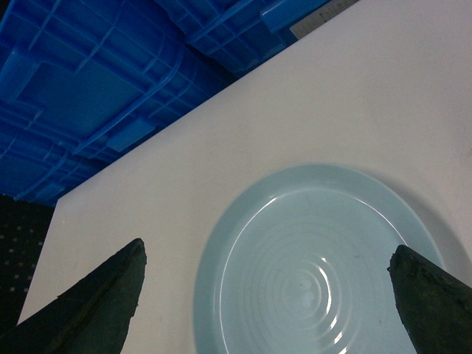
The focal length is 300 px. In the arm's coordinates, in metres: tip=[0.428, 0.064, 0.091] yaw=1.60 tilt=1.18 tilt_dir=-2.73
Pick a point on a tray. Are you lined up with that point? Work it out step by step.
Tray: pixel (318, 273)
Going straight down, the gripper lands at: (381, 292)
Offset right in the image: about -0.039 m
Offset up in the image: about 0.015 m
Image right, in the arm's axes = (cos(yaw), sin(yaw)) = (cos(1.60), sin(1.60)) = (-0.029, 1.000)
Image up, in the arm's axes = (-sin(yaw), cos(yaw)) = (-1.000, -0.029)
Move = offset right * image right + offset up * image up = -0.039 * (-0.029, 1.000) + 0.015 * (-1.000, -0.029) = (-0.014, -0.039) m
New position = tip + move = (0.428, 0.064) + (-0.014, -0.039) = (0.414, 0.025) m
Length of the move = sqrt((-0.014)^2 + (-0.039)^2) = 0.041 m
Lined up (within 0.02 m)? 0.041 >= 0.02, so no
